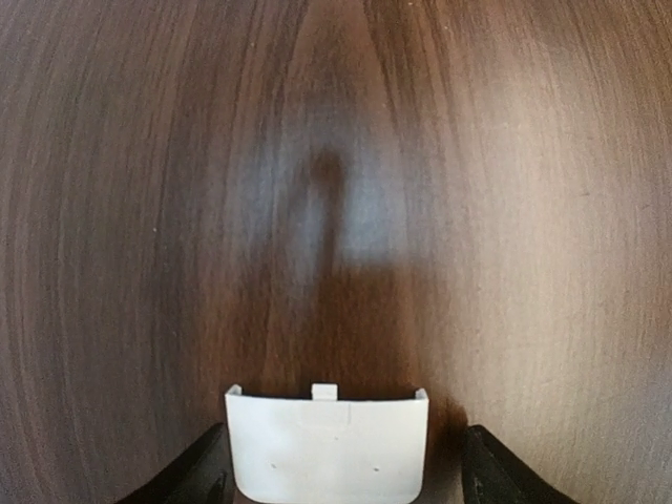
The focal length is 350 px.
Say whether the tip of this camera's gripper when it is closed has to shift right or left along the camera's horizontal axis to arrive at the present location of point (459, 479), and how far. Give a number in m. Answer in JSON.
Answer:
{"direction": "right", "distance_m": 0.035}

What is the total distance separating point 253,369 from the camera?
0.097 m

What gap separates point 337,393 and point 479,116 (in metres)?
0.092

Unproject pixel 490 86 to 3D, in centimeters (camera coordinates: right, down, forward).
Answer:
(4.7, -5.6, 9.7)

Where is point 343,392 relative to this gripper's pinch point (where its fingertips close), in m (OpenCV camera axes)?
(-0.001, -0.016, 0.003)

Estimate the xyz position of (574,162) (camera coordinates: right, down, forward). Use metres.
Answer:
(0.075, -0.033, 0.095)

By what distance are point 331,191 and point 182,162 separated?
0.158 ft

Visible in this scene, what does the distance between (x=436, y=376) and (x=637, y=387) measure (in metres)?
0.081

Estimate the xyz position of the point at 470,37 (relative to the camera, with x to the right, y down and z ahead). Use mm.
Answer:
(42, -76, 97)

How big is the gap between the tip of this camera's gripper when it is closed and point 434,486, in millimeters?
32

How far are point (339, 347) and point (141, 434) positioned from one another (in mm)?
77

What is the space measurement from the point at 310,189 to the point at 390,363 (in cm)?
5.4

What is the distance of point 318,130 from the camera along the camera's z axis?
0.321ft

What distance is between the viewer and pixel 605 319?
0.307 ft

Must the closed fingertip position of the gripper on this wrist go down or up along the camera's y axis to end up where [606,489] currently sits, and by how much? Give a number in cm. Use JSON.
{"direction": "down", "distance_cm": 3.5}

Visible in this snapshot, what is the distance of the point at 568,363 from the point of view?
0.094 m

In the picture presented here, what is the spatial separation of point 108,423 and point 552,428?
0.152 metres

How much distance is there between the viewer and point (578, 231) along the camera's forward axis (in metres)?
0.094

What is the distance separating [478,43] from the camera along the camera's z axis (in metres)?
0.097

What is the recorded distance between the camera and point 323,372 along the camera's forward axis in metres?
0.096

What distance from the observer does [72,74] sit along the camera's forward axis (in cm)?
10.2

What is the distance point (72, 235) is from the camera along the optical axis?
100 millimetres
